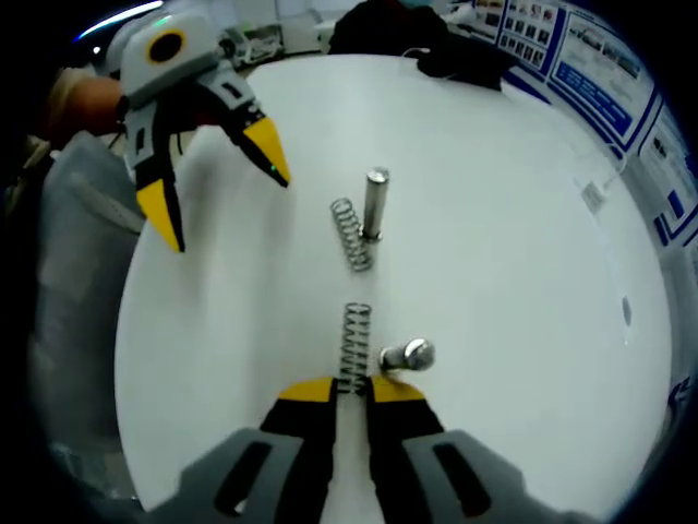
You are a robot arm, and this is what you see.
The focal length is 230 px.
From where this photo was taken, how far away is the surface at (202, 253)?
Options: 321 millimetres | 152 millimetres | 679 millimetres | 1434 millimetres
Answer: 152 millimetres
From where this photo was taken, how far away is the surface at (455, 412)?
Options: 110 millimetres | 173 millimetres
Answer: 110 millimetres
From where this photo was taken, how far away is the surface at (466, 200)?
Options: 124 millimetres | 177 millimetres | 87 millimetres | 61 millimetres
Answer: 177 millimetres
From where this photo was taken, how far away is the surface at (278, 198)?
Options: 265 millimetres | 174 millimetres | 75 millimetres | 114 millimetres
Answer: 174 millimetres
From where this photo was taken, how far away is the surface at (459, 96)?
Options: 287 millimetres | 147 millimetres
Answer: 287 millimetres
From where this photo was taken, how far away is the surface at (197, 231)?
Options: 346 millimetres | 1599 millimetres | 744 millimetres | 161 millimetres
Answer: 161 millimetres
